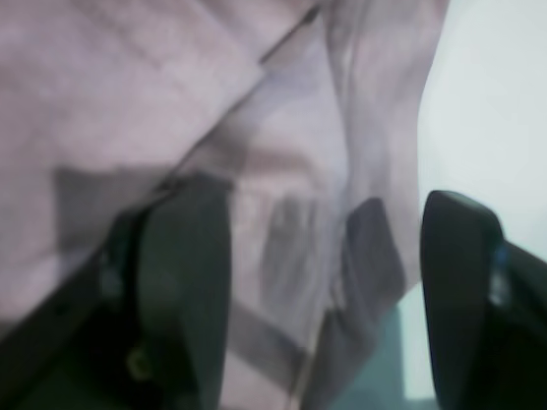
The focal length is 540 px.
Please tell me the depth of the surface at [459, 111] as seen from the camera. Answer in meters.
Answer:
around 0.150 m
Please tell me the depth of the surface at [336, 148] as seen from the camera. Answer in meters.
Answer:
around 0.130 m
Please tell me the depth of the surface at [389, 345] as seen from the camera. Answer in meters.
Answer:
around 0.161 m
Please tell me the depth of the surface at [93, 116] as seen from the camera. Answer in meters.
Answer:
around 0.125 m
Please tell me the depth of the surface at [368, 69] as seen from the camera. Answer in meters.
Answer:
around 0.130 m
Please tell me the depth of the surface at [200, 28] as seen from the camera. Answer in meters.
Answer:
around 0.123 m
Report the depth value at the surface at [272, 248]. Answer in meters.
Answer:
around 0.134 m
